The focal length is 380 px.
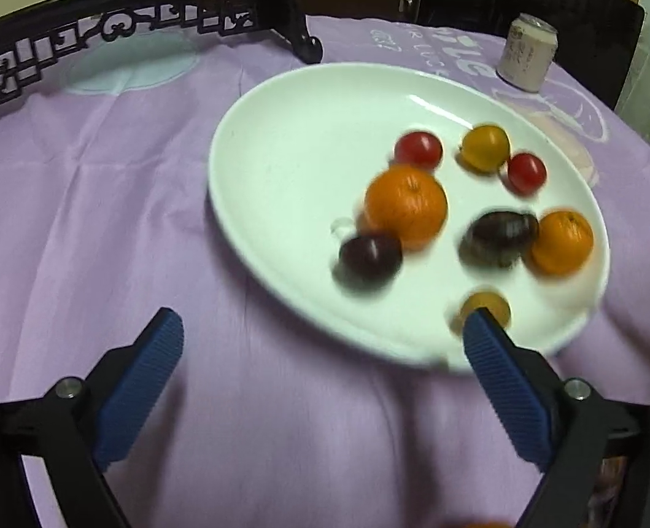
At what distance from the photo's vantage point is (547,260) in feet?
0.629

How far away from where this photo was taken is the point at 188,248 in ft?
0.635

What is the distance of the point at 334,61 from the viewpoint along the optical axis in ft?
1.181

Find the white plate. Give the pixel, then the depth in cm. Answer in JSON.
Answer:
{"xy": [273, 161], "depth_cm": 22.7}

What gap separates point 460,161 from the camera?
0.262 m

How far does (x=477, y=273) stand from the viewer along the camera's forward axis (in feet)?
0.660

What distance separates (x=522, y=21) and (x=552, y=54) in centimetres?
5.7

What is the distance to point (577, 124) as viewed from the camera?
359 millimetres

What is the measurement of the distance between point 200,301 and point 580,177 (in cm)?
26.8

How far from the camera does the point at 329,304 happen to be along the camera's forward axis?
0.563 feet

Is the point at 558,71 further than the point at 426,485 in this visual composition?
Yes

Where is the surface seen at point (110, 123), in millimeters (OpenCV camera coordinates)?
(-175, -108, 255)

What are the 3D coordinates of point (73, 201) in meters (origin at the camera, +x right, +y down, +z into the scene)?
(-0.160, -0.034, 0.200)

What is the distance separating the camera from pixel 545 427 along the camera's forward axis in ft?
0.221

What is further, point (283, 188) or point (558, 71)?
point (558, 71)

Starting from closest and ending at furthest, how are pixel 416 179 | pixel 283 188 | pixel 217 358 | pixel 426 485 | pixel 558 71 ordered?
pixel 426 485, pixel 217 358, pixel 416 179, pixel 283 188, pixel 558 71

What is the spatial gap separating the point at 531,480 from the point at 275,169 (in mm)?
225

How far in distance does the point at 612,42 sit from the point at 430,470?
154.6 centimetres
